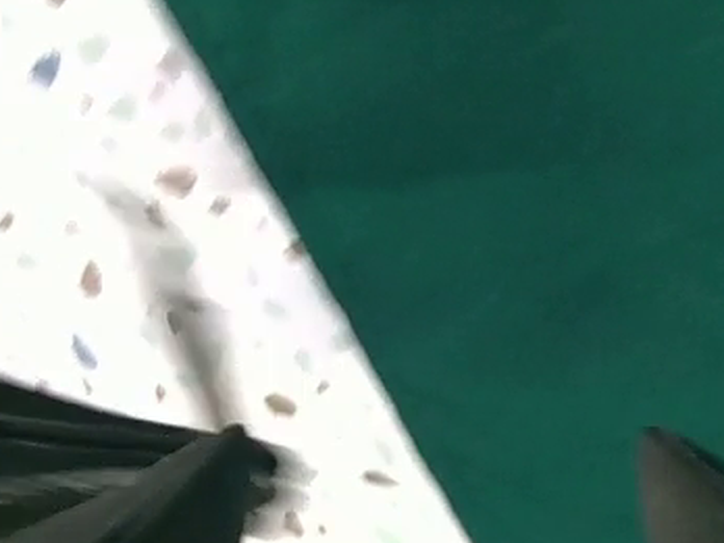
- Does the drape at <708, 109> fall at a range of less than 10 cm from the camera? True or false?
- false
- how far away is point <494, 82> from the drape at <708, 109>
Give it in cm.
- 6.9 cm
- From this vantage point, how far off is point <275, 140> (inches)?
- 12.8 in
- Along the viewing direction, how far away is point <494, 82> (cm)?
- 27.2 cm
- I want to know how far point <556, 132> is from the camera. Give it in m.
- 0.269 m
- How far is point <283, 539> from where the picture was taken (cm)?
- 44.5 cm
